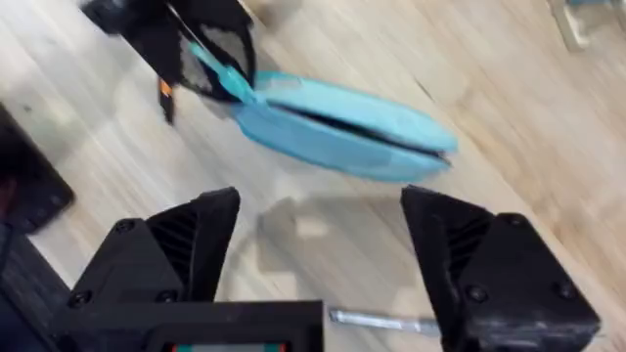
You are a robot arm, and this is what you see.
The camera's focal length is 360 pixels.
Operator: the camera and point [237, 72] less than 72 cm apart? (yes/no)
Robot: Yes
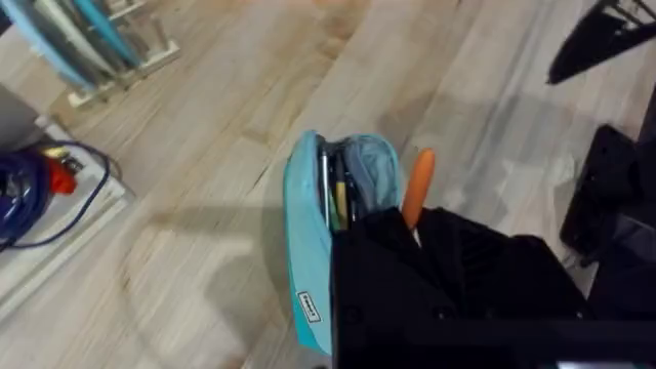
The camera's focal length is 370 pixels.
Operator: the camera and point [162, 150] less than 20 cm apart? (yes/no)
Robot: No
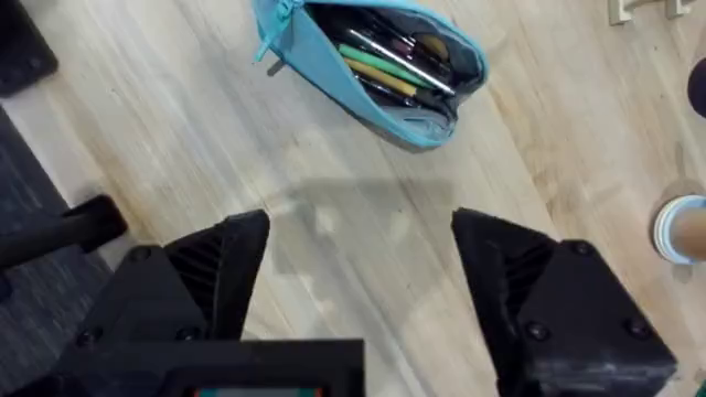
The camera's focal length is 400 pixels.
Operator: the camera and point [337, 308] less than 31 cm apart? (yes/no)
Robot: No
